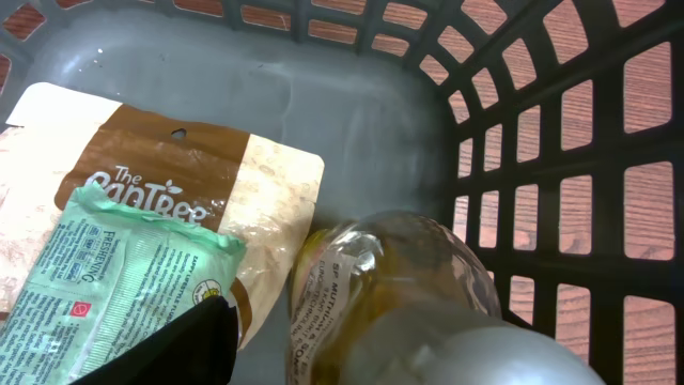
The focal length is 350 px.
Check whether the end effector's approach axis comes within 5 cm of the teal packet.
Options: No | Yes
No
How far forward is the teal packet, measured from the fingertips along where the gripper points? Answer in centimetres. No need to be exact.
4 cm.
